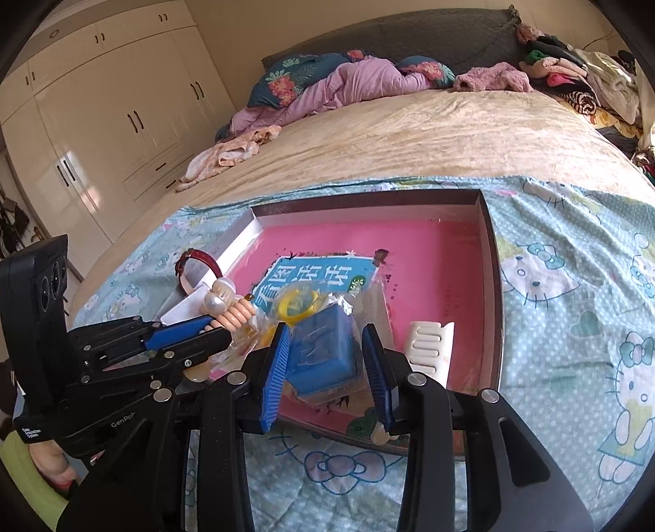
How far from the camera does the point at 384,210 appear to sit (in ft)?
0.87

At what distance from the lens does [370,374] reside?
0.303 feet

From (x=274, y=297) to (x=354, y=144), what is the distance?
445 mm

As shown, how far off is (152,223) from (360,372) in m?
0.91

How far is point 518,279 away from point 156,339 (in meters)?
0.28

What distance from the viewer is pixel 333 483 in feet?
0.35

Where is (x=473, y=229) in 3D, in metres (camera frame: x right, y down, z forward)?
(0.145, -0.039, 0.214)

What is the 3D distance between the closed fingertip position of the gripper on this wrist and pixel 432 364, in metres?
0.06

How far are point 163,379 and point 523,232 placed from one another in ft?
1.03

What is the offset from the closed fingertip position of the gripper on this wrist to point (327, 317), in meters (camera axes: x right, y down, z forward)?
(0.000, -0.010, 0.006)

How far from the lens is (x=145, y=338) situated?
146mm

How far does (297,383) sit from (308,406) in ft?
0.17

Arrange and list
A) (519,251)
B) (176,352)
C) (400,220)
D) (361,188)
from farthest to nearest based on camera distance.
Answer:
(361,188)
(400,220)
(519,251)
(176,352)

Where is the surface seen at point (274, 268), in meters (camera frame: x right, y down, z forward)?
(-0.057, -0.001, 0.276)

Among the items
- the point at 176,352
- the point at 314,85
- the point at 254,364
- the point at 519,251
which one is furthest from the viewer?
the point at 314,85

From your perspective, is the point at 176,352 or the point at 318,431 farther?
the point at 176,352

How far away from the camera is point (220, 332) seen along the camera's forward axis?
0.16m

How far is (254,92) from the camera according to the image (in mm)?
1086

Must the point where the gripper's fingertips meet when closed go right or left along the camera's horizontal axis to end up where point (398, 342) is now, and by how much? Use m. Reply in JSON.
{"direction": "right", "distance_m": 0.049}

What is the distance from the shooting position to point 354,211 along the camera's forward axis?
0.28m

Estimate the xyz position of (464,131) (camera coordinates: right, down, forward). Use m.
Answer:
(0.306, -0.303, 0.430)

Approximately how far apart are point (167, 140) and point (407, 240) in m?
2.49

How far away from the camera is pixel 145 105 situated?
4.825ft

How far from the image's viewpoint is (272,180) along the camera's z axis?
1.703 feet

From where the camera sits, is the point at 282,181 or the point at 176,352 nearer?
the point at 176,352

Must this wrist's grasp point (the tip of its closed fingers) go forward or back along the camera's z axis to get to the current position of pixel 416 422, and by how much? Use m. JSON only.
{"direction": "back", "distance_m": 0.070}

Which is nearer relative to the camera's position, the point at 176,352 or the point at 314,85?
the point at 176,352
